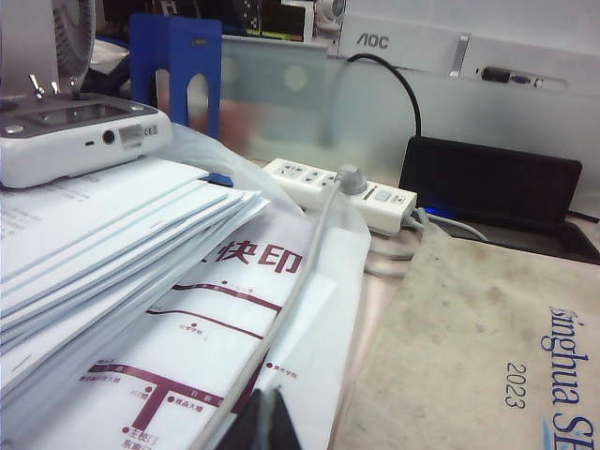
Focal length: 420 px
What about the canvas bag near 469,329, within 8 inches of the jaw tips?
Nope
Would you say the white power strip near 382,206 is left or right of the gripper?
Right
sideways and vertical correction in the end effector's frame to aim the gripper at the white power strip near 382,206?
Right by 3.5 inches / down by 5.2 inches
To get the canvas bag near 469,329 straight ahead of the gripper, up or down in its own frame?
Down
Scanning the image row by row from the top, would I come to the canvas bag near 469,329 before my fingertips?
Yep
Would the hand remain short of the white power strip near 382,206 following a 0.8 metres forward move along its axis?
Nope
